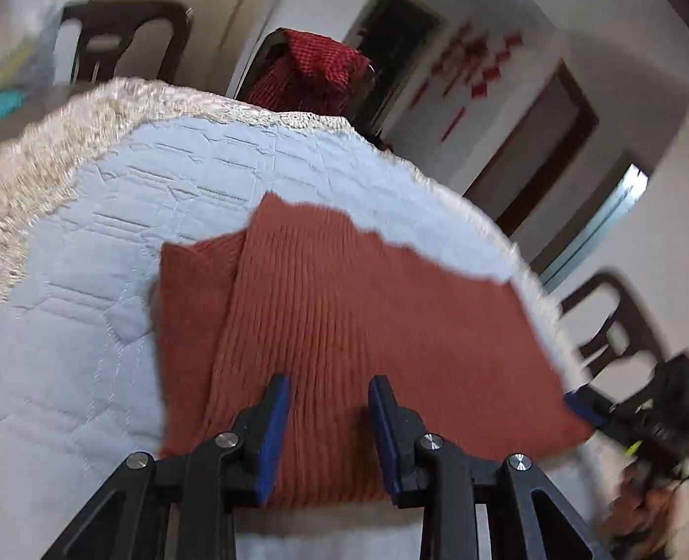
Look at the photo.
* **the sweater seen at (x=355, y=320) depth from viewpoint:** 15.9 cm.
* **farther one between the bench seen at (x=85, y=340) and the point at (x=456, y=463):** The bench seen at (x=85, y=340).
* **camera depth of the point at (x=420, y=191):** 45.2 cm.
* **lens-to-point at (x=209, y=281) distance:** 13.3 cm.
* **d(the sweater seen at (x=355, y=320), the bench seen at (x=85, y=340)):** 13.5 cm.
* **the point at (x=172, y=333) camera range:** 10.9 cm.
